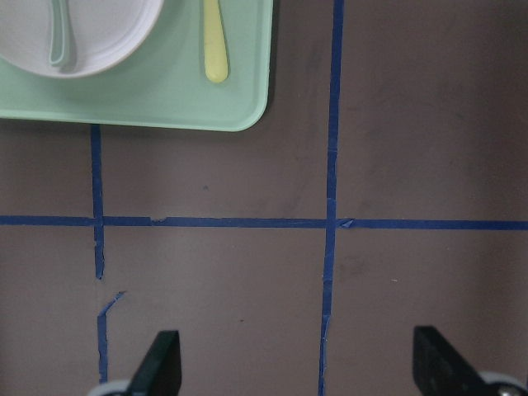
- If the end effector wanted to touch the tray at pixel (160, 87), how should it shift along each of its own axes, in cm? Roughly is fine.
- Using the gripper's own axes, the move from the fingertips to the tray at pixel (160, 87) is 12 centimetres to the left, 15 centimetres up and 24 centimetres forward.
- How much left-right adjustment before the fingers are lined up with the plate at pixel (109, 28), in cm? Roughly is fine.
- Relative to the jaws, the side-to-side position of the plate at pixel (109, 28) is 17 centimetres to the left.
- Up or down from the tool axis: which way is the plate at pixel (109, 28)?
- To aim directly at the plate at pixel (109, 28), the end effector must shift, in its own frame, up.
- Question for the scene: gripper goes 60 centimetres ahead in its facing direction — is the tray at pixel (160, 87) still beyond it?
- no
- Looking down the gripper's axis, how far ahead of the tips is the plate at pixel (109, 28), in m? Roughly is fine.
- The forward offset of the plate at pixel (109, 28) from the gripper's fingertips along the tool axis is 0.23 metres.
